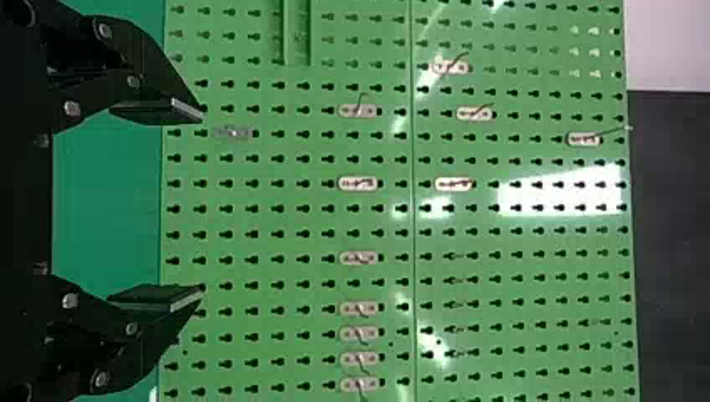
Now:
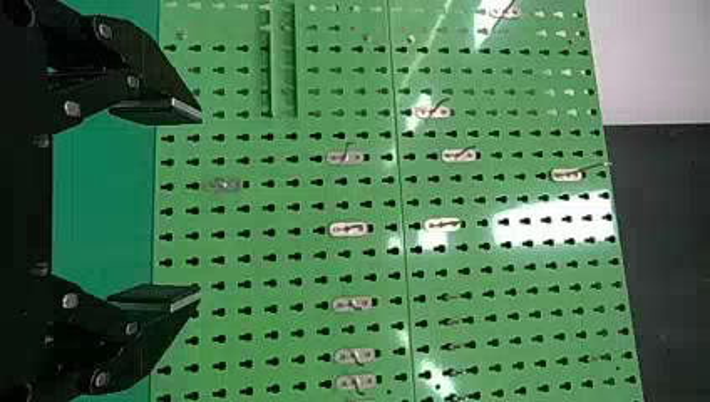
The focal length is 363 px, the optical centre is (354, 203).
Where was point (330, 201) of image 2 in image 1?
[341, 155]
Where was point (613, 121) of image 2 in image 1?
[637, 87]
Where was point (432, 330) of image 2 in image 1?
[437, 287]
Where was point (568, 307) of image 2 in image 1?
[573, 273]
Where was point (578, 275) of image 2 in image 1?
[586, 241]
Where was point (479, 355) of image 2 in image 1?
[481, 316]
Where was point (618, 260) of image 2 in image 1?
[628, 229]
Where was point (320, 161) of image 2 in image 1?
[332, 113]
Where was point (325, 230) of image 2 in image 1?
[334, 183]
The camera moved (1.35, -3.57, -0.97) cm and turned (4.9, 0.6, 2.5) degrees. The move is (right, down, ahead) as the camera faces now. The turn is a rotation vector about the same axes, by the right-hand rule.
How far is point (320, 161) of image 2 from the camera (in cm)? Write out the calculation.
Same point in image 1: (332, 113)
Lens distortion: small
With the camera's turn undone = (332, 113) rotated by (-4.9, -0.6, -2.5) degrees = (325, 146)
Parallax in y = 146 - 161 = -15 px
Pixels from centre = 146 - 203 = -57 px
Depth = (focal length * move down - pixels from centre * move ahead) / parallax = (363 * (-3.57) - (-57) * (-0.97)) / (-15) = (-1295.91 - 55.29) / (-15) = -1351.2 / (-15) = 90.1 cm
